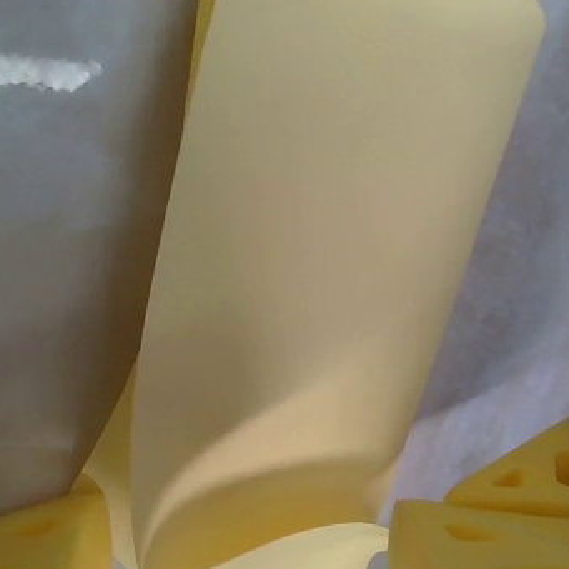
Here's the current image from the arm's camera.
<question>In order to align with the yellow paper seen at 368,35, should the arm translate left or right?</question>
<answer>right</answer>
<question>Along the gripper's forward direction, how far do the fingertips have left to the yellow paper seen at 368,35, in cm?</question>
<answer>4.0 centimetres</answer>
